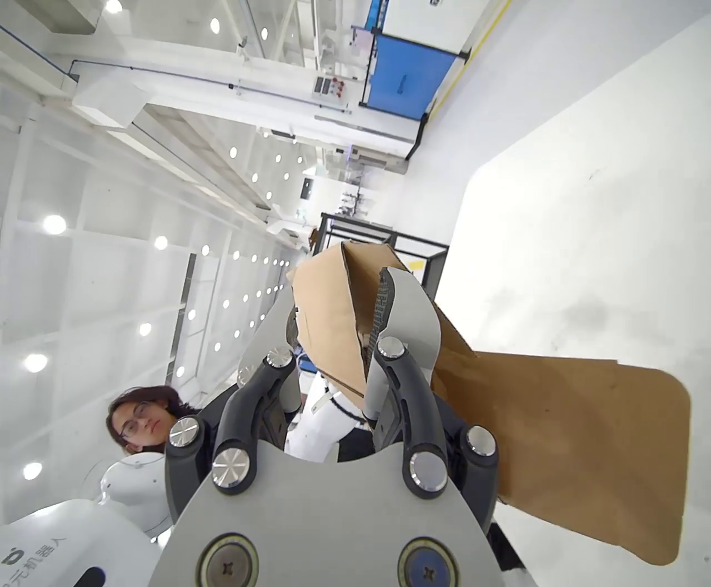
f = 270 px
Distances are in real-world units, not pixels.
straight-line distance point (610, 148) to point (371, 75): 139.1 inches
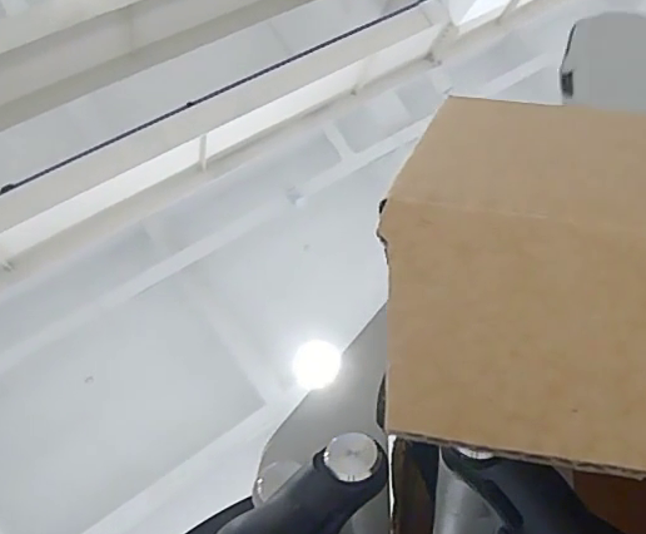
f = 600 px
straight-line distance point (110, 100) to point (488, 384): 153.1 inches
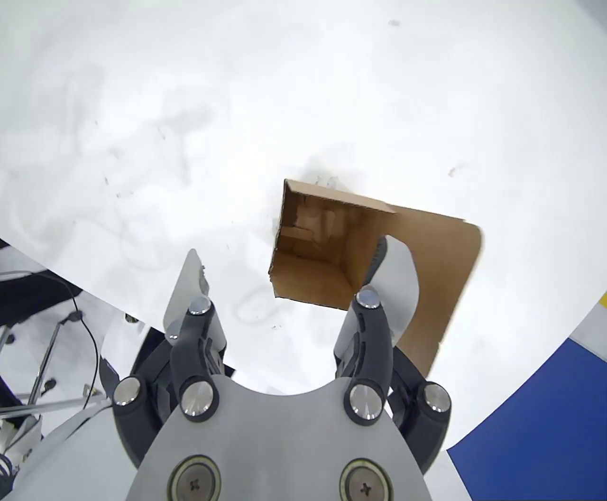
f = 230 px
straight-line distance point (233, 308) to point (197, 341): 9.0 inches
